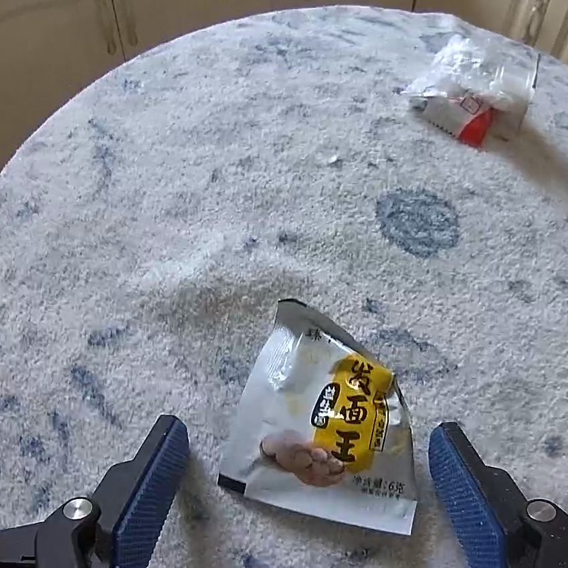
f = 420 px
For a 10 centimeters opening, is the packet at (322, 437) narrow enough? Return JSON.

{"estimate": true}

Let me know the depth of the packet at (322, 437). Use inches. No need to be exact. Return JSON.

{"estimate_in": 4}

